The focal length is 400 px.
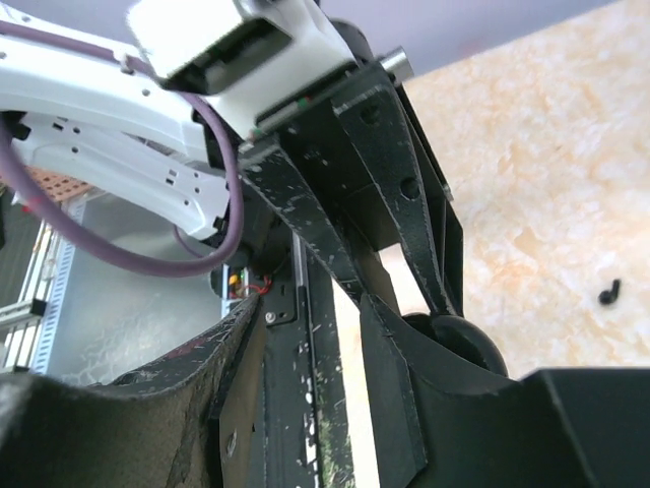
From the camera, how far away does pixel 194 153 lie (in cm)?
30.1

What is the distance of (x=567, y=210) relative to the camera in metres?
0.457

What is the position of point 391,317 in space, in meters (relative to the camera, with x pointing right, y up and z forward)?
(0.019, -0.020, 0.116)

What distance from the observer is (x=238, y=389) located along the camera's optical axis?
96 millimetres

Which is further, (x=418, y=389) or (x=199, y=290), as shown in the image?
(x=199, y=290)

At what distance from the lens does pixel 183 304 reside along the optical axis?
1.989ft

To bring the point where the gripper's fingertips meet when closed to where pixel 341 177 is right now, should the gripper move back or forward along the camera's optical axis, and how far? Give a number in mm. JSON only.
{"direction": "forward", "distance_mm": 33}

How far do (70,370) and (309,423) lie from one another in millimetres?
425

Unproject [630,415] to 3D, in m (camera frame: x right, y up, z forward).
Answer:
(0.025, -0.014, 0.032)

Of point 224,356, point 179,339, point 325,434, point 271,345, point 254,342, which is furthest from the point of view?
point 179,339

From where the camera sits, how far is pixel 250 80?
15.6cm

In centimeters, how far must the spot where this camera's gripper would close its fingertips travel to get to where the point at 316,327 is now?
38.3

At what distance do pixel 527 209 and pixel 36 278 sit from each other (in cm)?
87.1

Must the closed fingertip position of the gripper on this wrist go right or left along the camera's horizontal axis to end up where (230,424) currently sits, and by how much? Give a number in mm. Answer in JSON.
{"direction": "left", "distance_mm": 17}

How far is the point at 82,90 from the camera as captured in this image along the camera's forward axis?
27.8 cm

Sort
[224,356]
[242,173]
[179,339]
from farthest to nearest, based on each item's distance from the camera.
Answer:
1. [179,339]
2. [242,173]
3. [224,356]

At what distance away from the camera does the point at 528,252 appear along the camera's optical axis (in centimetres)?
45.4

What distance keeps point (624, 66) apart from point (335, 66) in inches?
21.49

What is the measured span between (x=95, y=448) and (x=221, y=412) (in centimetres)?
4.1

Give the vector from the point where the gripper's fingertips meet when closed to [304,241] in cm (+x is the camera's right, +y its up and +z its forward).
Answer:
(-0.5, 2.3, 2.7)

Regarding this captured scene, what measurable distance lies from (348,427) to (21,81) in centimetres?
43.4

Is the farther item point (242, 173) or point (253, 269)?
point (253, 269)

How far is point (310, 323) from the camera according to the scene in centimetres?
52.8

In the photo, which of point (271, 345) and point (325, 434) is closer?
point (325, 434)

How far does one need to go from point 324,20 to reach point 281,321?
0.422 m

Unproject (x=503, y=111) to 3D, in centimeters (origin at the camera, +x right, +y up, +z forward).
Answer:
(24.7, 18.8, 54.7)

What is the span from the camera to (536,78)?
550 mm
